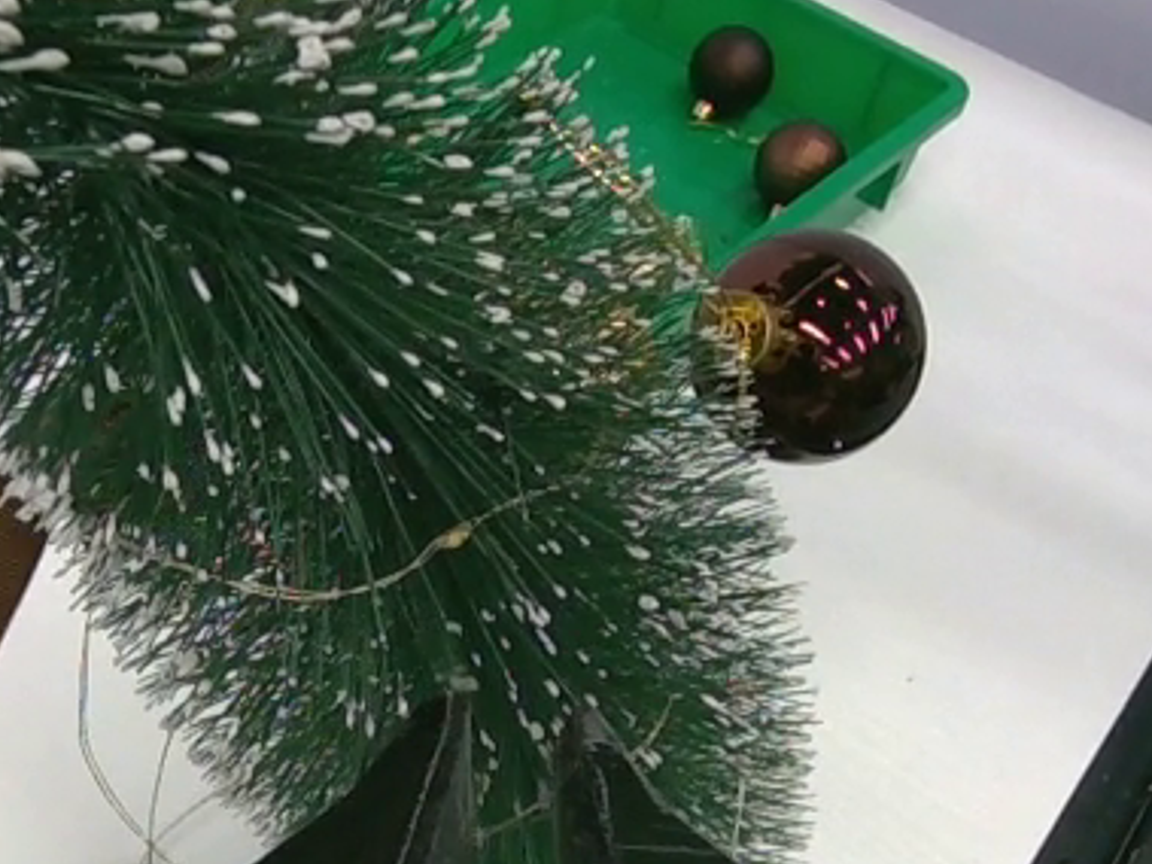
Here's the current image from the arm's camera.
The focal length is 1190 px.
(1) In 'the dark red bauble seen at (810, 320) is ___ the camera than the glossy ball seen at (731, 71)', which phrase, closer to or farther from, would make the sentence wrong?
Solution: farther from
(2) Cropping away the upper part of the picture bit by bit, which of the glossy ball or the dark red bauble is the last to remain?
Solution: the dark red bauble
(3) Would the dark red bauble lead if the dark red bauble and the glossy ball got reeled in toward the camera together?
Solution: yes
(4) If this photo were cut into a left photo and a right photo, which one, left or right, would the dark red bauble mostly be missing from?
Solution: left
